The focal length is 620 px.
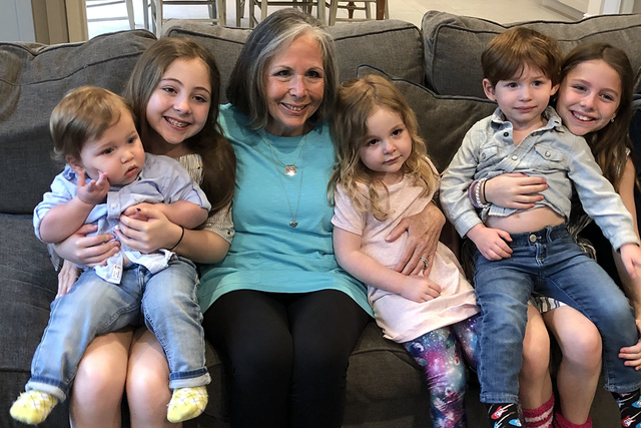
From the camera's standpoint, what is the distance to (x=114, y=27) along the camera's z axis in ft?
17.8

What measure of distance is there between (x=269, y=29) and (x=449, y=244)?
0.80 metres

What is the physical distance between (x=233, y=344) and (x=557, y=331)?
790mm

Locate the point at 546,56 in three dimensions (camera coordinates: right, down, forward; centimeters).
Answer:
(60, -42, 165)

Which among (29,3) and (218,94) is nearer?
(218,94)

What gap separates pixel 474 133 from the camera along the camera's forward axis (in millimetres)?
1769

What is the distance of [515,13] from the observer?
6.57 meters

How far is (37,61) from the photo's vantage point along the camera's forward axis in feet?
6.19

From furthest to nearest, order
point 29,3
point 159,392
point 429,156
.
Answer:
point 29,3, point 429,156, point 159,392

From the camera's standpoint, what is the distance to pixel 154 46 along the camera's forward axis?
1547 millimetres

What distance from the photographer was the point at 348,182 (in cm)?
163

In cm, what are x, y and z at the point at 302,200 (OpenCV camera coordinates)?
(-5, -3, 166)

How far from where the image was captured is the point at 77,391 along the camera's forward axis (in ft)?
4.24

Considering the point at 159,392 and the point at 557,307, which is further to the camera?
the point at 557,307

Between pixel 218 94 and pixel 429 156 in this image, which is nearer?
pixel 218 94

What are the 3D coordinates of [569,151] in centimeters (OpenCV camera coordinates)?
(67, -17, 167)

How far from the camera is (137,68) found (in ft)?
5.08

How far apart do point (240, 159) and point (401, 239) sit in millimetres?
483

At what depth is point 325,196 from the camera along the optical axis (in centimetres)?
167

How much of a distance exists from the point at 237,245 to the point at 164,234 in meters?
0.24

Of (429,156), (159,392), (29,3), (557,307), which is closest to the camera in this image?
(159,392)

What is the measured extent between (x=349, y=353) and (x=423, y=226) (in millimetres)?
422

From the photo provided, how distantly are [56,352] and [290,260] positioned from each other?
1.97 ft
